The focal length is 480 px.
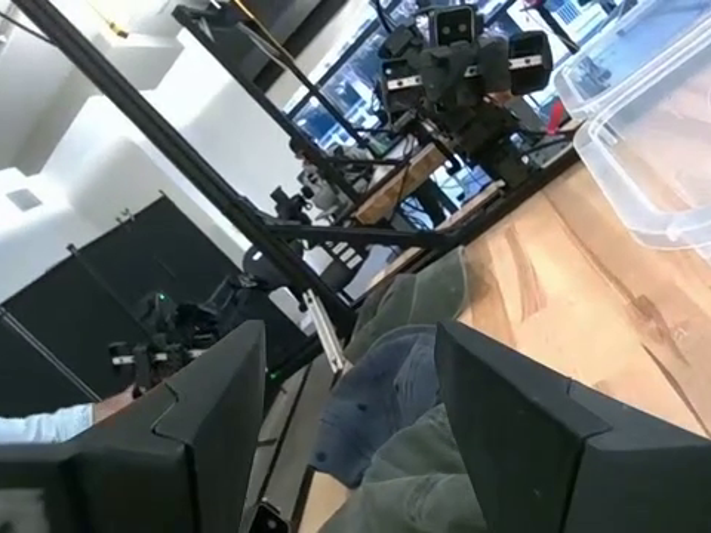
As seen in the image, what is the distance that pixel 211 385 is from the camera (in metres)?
0.072

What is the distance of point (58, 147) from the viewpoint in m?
3.716

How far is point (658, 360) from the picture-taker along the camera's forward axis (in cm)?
33.5

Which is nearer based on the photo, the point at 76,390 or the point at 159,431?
the point at 159,431

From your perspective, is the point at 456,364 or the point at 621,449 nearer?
the point at 621,449

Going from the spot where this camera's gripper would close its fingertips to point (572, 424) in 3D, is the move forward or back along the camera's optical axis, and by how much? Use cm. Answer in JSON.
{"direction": "back", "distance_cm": 4.5}

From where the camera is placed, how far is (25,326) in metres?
2.550

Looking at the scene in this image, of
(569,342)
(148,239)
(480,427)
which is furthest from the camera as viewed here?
(148,239)

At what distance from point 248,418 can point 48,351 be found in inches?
118.29

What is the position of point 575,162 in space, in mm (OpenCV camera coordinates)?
(304, -145, 695)

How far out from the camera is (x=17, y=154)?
3697 millimetres

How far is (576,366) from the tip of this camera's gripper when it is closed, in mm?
330

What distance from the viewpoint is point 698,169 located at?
46.9cm

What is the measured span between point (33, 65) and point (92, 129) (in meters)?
0.622

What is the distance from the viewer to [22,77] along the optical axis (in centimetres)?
315.3

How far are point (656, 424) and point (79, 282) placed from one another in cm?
337.7

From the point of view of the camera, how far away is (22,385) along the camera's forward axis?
2.363 metres

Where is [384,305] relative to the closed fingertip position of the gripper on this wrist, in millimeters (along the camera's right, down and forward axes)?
(36, 34, 545)

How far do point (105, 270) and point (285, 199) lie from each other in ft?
5.429

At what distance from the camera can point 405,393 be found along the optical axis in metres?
0.460

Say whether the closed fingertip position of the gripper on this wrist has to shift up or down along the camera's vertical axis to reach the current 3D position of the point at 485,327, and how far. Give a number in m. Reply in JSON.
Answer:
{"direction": "down", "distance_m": 0.048}

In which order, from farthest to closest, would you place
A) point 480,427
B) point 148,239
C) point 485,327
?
point 148,239
point 485,327
point 480,427

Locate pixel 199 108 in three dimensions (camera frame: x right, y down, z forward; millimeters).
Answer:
(-1354, -1362, 4049)

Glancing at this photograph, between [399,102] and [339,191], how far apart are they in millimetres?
1696

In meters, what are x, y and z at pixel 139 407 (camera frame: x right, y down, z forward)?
(-0.030, 0.020, 0.065)

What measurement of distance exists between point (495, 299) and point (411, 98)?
0.248m

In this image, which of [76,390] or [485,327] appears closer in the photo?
[485,327]
